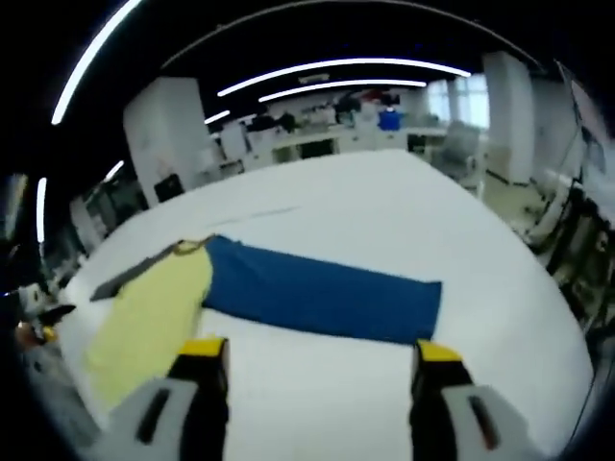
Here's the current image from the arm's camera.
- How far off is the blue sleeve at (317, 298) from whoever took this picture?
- about 23.9 centimeters
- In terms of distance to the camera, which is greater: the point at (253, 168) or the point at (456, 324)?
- the point at (253, 168)
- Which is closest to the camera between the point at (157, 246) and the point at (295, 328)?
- the point at (295, 328)
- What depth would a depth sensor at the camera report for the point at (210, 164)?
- about 225.9 centimeters
